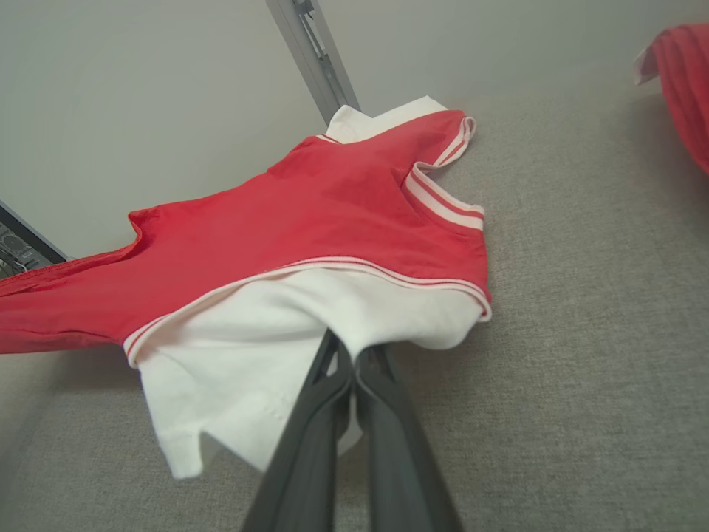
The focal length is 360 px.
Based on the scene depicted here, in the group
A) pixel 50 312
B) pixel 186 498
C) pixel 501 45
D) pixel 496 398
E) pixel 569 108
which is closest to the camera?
pixel 496 398

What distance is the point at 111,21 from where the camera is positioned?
2.150 feet

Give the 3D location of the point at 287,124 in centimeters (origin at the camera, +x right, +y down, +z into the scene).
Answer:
(-12.9, -27.2, 72.4)

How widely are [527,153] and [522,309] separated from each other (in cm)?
13.9

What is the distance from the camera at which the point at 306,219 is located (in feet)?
0.741

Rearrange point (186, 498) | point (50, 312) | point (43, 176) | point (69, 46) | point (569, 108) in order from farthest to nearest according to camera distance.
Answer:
point (43, 176), point (69, 46), point (569, 108), point (50, 312), point (186, 498)

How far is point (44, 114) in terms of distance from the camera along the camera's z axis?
2.640 feet

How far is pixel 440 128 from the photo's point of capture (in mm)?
309

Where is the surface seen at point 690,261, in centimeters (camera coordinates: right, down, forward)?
(14.5, -0.2, 15.6)

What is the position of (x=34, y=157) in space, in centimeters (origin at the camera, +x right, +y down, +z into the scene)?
(-79.1, -26.8, 89.1)

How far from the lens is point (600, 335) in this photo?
0.150 meters

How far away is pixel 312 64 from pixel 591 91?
0.488 m

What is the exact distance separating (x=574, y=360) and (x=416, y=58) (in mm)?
605

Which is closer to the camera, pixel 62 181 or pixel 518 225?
pixel 518 225

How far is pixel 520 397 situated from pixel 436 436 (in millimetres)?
38

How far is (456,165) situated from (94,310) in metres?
0.274

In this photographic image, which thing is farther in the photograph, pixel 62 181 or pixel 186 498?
pixel 62 181

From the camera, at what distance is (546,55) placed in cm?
57.7

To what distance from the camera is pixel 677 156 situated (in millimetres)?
201

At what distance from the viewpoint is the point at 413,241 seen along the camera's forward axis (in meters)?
0.200

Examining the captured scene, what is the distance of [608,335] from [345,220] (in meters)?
0.137

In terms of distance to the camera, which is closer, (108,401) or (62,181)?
(108,401)

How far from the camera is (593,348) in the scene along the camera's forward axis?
147mm
